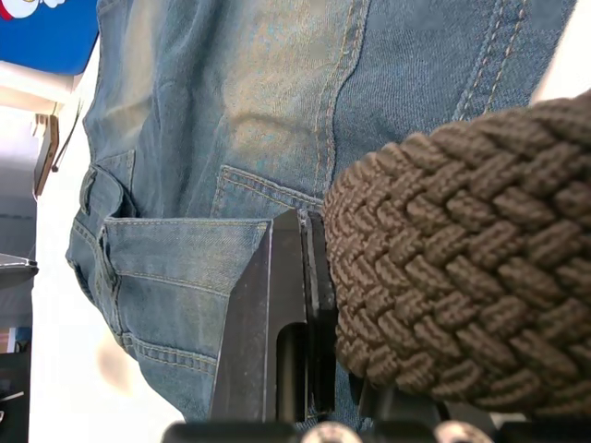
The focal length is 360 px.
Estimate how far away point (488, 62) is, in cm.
12.0
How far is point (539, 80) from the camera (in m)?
0.111
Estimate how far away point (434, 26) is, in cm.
13.2
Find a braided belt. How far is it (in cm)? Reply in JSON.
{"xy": [452, 278], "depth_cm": 5.6}
